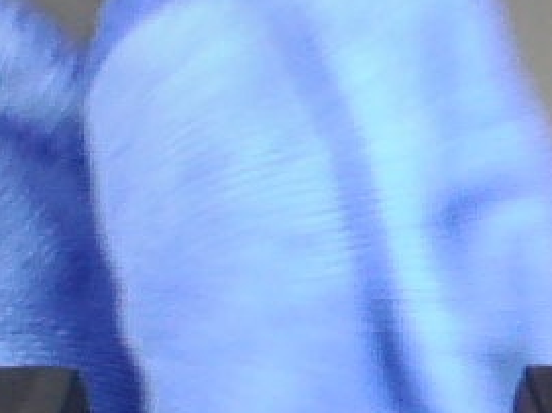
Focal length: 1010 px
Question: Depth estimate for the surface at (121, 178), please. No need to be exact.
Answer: About 0.17 meters from the camera.

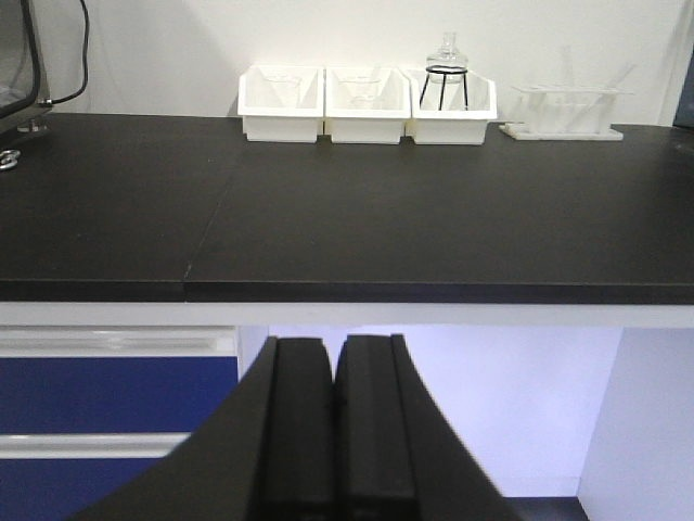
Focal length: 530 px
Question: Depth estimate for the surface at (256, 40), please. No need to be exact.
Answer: About 1.10 meters from the camera.

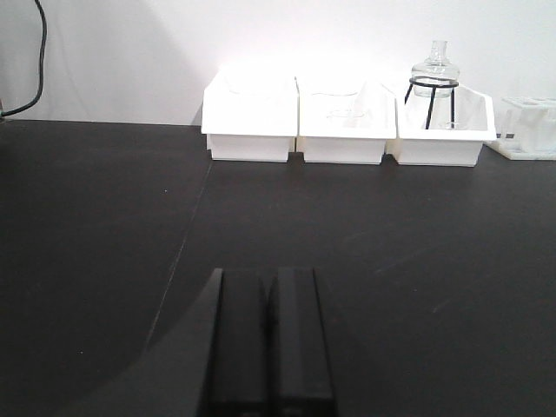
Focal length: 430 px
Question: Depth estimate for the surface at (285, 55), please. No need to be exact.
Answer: About 0.83 meters from the camera.

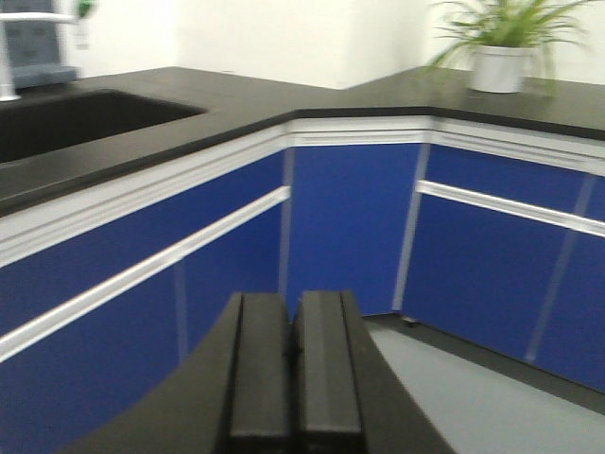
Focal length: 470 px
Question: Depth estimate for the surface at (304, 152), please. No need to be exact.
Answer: About 1.19 meters from the camera.

